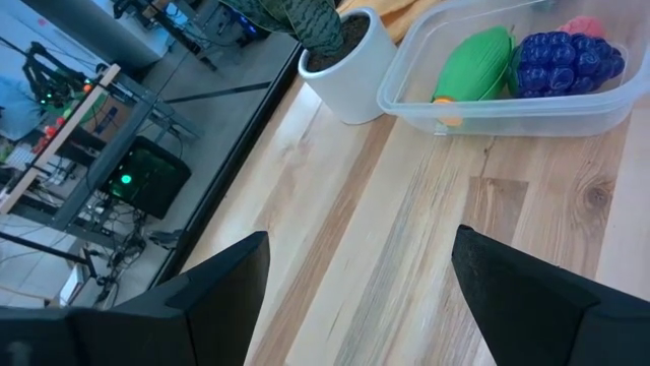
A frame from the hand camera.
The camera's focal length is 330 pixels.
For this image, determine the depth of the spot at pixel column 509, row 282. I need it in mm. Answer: 76 mm
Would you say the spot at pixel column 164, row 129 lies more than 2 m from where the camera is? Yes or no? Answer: yes
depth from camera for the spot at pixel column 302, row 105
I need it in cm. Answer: 45.8 cm
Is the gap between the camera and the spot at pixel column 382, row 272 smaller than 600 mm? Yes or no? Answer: yes
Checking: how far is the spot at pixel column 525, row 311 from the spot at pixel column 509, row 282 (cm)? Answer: 0.7 cm
